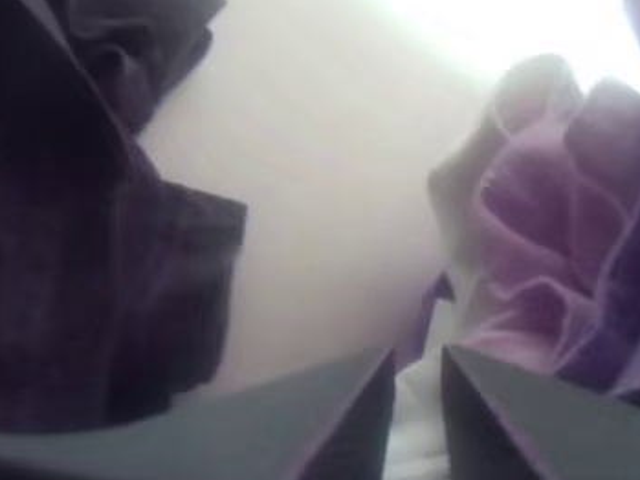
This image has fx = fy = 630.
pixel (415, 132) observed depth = 28.3 cm
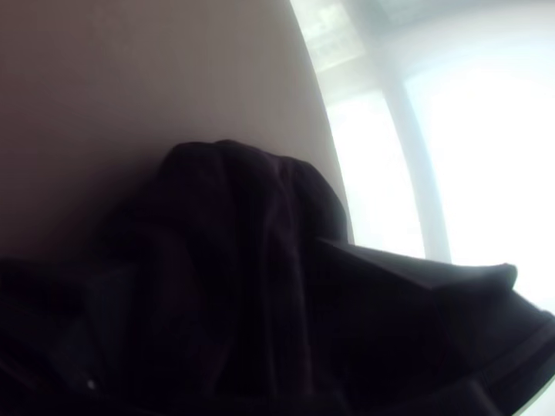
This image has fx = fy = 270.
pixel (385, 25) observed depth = 50.2 cm
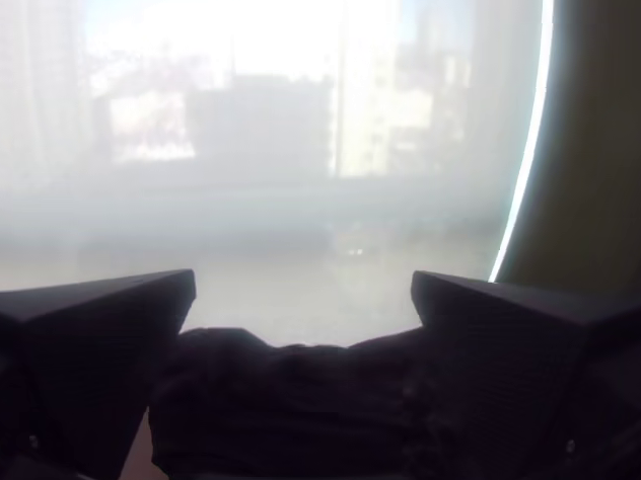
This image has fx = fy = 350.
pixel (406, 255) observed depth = 61.0 cm
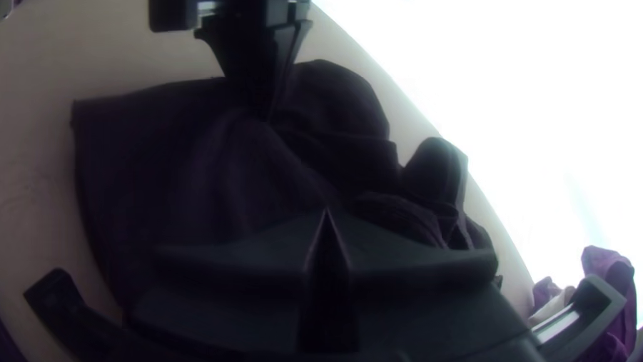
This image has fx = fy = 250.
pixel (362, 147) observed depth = 15.5 cm
